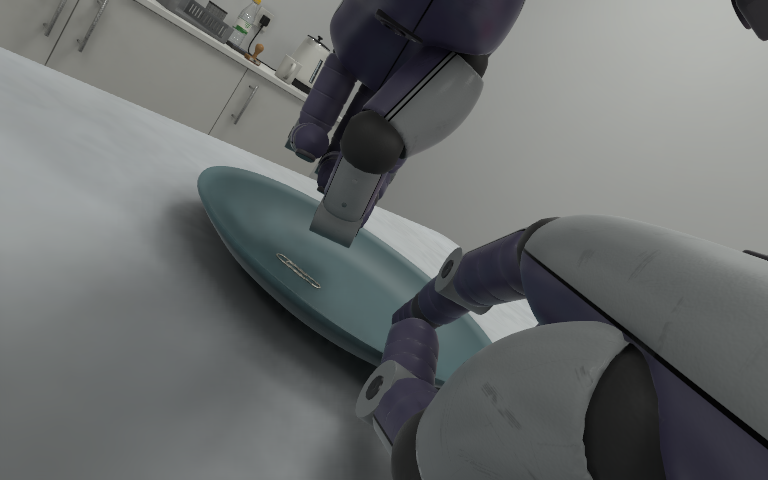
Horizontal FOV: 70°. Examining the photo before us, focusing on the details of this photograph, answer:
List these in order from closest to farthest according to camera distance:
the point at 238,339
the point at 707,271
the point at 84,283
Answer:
the point at 707,271 < the point at 84,283 < the point at 238,339

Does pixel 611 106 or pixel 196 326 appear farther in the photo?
pixel 611 106

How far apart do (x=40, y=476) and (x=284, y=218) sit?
225mm

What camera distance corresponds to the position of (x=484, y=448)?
0.288ft

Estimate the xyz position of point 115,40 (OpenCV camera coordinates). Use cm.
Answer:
(-81.6, -60.6, 165.1)

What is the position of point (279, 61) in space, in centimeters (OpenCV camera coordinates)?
(-50.2, -85.7, 260.8)

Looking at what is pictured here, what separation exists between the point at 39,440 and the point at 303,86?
2.416 meters

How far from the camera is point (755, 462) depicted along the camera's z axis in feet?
0.179

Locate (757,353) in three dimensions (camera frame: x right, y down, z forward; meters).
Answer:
(0.041, 0.013, 0.060)

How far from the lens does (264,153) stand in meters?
2.294

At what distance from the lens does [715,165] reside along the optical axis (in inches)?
85.45

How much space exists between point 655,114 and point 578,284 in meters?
2.553

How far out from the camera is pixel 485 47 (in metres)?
0.202

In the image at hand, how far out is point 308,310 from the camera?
19.2 cm

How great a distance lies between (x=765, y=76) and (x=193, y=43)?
84.96 inches

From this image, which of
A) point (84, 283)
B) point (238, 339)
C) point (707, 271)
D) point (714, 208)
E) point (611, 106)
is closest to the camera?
point (707, 271)

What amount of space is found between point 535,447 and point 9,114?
252 millimetres

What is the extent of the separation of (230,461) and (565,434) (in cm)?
8.9

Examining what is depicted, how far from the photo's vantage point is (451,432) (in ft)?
0.313

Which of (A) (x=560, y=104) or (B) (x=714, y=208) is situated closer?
(B) (x=714, y=208)

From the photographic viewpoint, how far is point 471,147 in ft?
9.056

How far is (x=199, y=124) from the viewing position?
6.591 feet

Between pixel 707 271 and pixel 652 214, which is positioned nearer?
pixel 707 271
